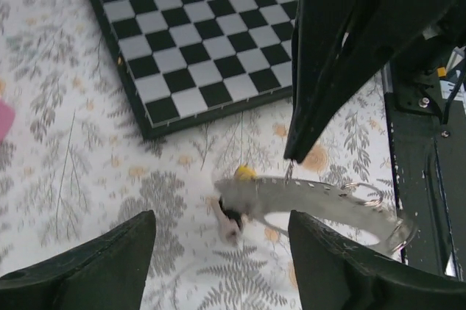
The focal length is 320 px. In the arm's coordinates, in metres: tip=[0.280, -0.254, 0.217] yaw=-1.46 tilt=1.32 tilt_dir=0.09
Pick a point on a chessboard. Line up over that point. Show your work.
Chessboard: pixel (200, 51)
Where the gripper would land: (203, 280)
Error right in the image: about -0.015 m
Error up in the image: about 0.294 m
Image right, in the arm's axes = (cos(yaw), sin(yaw)) = (cos(-1.46), sin(-1.46)) = (0.111, -0.994)
Image up, in the arm's axes = (-sin(yaw), cos(yaw)) = (0.994, 0.111)
Move = error right * image right + error up * image up = -0.015 * (0.111, -0.994) + 0.294 * (0.994, 0.111) = (0.291, 0.048) m
Target = tip + move = (0.280, -0.254) + (0.291, 0.048) = (0.571, -0.206) m
Length of the move = sqrt(0.291^2 + 0.048^2) = 0.295 m
Lined up before moving (within 0.02 m)? 0.295 >= 0.02, so no
